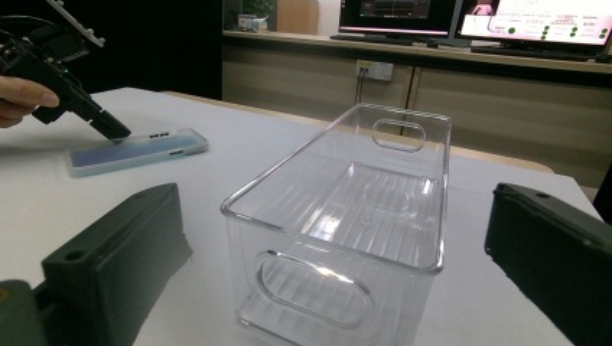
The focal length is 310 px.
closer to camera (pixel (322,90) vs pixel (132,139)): pixel (132,139)
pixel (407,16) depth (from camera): 163.8 centimeters
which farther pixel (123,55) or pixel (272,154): pixel (123,55)
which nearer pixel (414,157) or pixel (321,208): pixel (321,208)
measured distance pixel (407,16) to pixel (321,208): 168.3 centimeters
